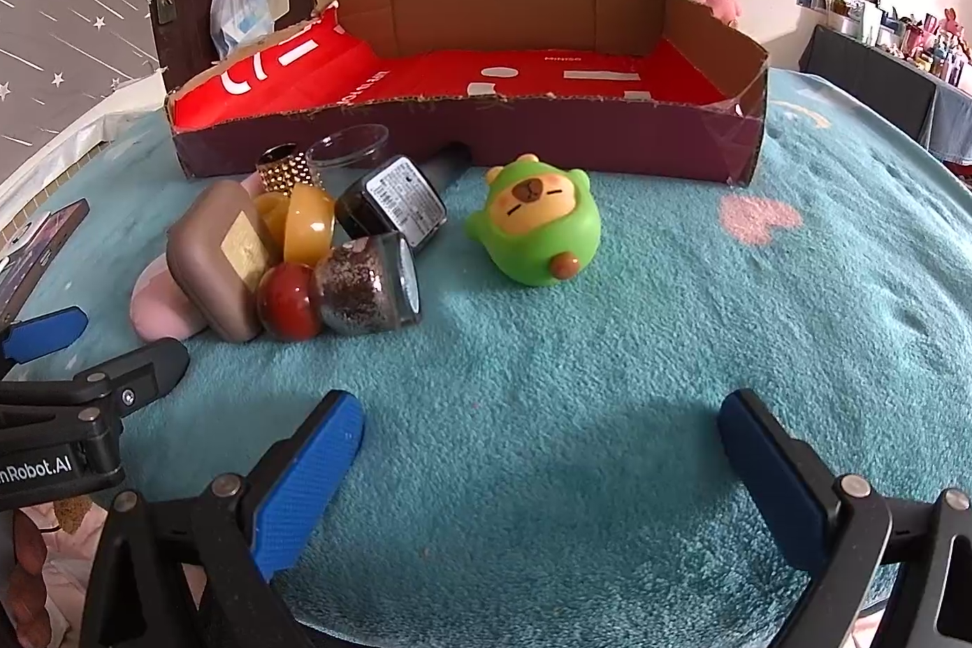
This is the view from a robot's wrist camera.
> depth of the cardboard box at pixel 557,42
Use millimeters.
Roughly 390 mm from the viewpoint.
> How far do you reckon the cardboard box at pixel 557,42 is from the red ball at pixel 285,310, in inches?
Around 15.0 in, point to point.
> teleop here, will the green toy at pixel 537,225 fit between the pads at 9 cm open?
yes
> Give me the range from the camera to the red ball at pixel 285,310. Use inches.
About 4.6 in from the camera.
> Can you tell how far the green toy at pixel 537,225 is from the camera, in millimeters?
It's roughly 132 mm from the lens.
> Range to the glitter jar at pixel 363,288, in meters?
Looks like 0.118 m.
